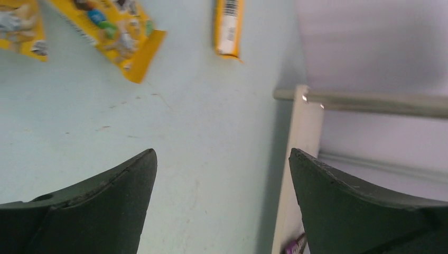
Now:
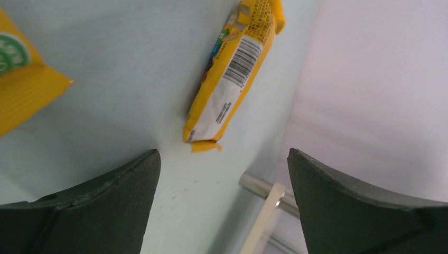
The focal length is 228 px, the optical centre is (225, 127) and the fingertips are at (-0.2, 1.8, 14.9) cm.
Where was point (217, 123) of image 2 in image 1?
[229, 40]
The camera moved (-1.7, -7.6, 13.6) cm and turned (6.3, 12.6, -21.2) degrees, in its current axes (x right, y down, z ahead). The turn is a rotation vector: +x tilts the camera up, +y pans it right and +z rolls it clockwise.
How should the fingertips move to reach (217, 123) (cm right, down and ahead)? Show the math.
Same point in image 1: (229, 40)
Lens distortion: small
With the camera's turn undone = (229, 40) rotated by (-6.3, -12.6, 21.2) degrees = (206, 65)
Parallax in y = 65 - 123 = -58 px
Pixels from centre = 65 - 127 = -62 px
Depth = (focal length × move down - pixels from centre × move ahead) / parallax = (228 × (-7.6) - (-62) × 13.6) / (-58) = (-1732.8 - (-843.2)) / (-58) = -889.6 / (-58) = 15.3 cm
Right of the camera = (x - centre x) × depth / focal length = (217 - 225) × 15.3 / 228 = -0.5 cm
Down from the camera = (y - centre y) × depth / focal length = (123 - 127) × 15.3 / 228 = -0.3 cm
From the fingertips = (right, down, depth) - fingertips = (-0.5, -0.3, 15.3) - (-0.2, 1.8, 14.9) = (-0.3, -2.1, 0.4) cm
Is that point where the fingertips would close? no
